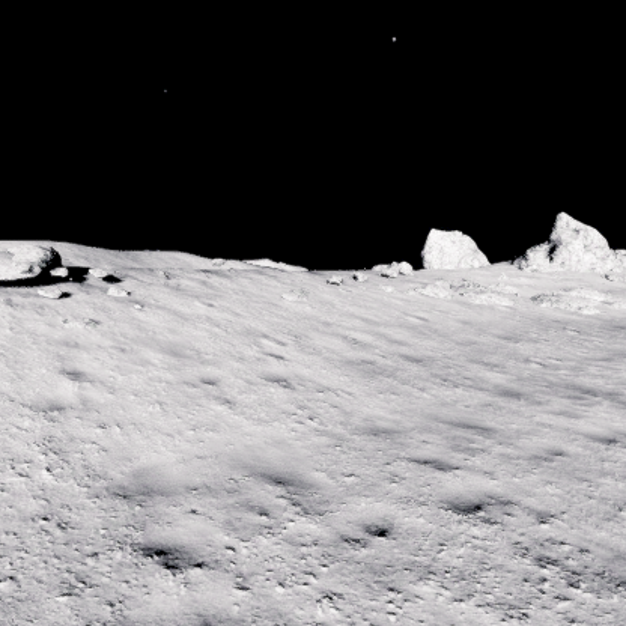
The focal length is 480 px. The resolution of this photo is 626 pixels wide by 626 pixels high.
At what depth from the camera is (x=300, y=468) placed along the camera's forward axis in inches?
270

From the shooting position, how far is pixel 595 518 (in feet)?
21.8

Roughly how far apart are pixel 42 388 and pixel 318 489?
14.7ft

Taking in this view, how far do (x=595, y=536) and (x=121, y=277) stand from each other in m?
12.7

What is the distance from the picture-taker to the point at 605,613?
504 cm

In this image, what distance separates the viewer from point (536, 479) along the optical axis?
7.45 m

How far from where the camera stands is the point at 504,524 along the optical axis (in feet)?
20.5

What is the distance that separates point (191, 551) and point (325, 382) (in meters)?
5.23

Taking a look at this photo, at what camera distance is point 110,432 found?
22.2 ft

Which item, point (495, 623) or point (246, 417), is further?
point (246, 417)

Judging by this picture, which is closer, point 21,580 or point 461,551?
point 21,580

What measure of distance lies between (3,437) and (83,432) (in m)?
0.97

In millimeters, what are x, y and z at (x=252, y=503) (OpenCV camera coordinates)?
(-761, 2234, 5946)

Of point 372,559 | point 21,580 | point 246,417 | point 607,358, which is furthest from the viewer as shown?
point 607,358

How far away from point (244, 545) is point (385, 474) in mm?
2478

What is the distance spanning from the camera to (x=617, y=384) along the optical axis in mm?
12180

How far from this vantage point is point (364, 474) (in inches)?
273

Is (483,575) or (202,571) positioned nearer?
(202,571)

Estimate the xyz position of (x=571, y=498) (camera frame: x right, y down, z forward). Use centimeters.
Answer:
(337, 242, 705)

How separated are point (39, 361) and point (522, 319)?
14.3 metres

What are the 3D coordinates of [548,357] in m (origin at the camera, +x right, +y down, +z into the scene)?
(6.26, 1.12, 13.86)

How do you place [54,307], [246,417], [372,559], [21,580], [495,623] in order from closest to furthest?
[21,580] → [495,623] → [372,559] → [246,417] → [54,307]

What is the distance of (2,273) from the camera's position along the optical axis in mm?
10687
